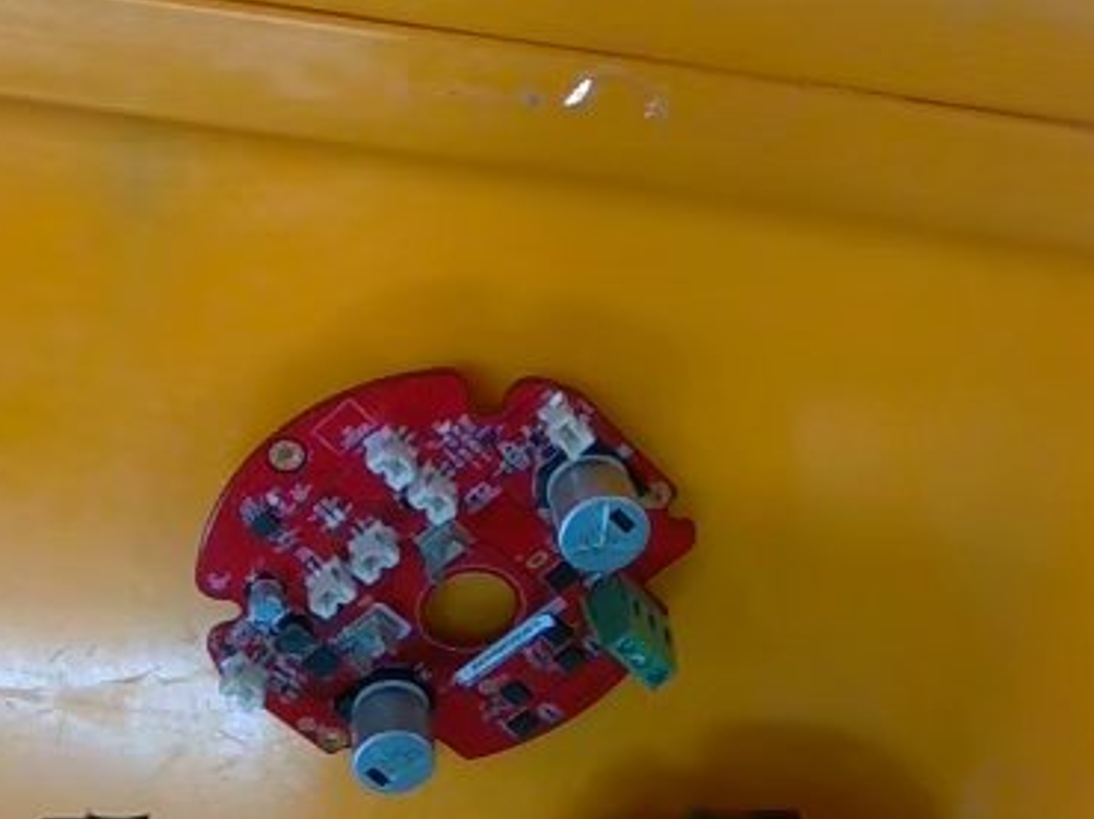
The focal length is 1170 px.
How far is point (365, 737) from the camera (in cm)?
21.9
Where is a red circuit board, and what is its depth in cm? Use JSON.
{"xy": [314, 492], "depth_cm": 21.1}
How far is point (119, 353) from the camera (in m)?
0.218
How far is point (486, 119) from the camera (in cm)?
14.1
